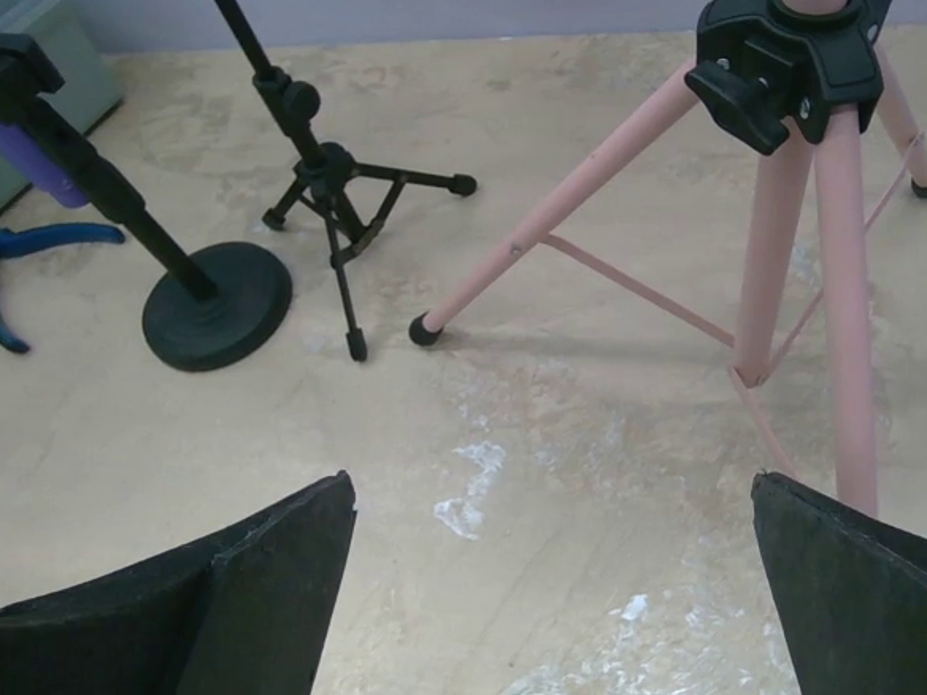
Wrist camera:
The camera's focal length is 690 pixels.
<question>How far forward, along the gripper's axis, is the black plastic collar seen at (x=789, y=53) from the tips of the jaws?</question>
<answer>It's 5 inches.</answer>
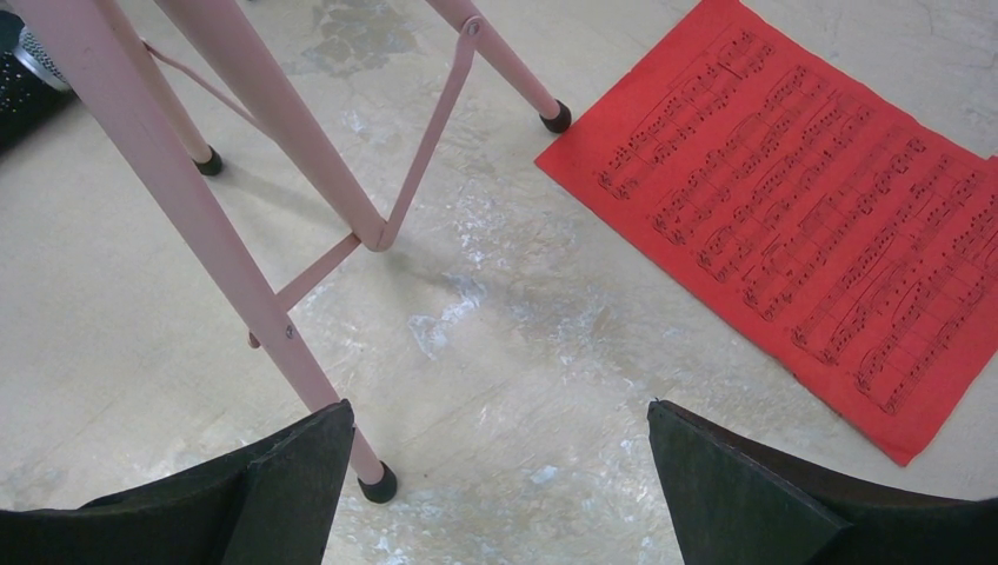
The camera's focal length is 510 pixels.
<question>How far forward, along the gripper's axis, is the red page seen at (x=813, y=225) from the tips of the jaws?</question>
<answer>It's 8 inches.</answer>
